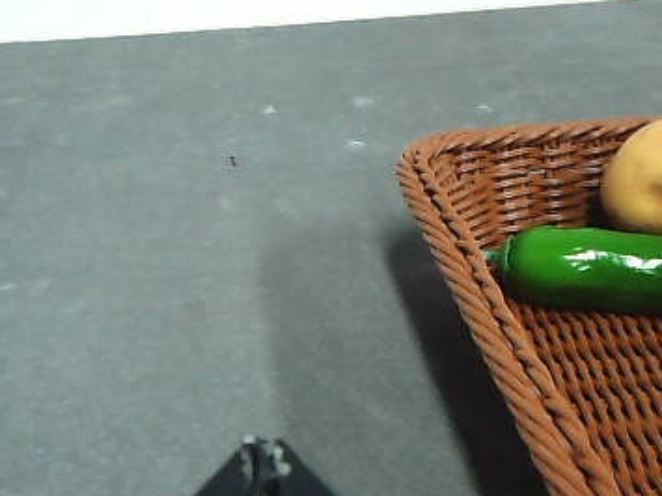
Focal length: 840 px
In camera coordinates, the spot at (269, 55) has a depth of 68.3 cm.
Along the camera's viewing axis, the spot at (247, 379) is 33.1 cm out.
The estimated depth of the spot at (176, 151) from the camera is 52.2 cm.
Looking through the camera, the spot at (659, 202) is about 34.1 cm away.
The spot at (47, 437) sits 30.0 cm from the camera.
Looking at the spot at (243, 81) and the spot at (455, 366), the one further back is the spot at (243, 81).
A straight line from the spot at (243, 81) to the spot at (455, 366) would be 35.7 cm long.
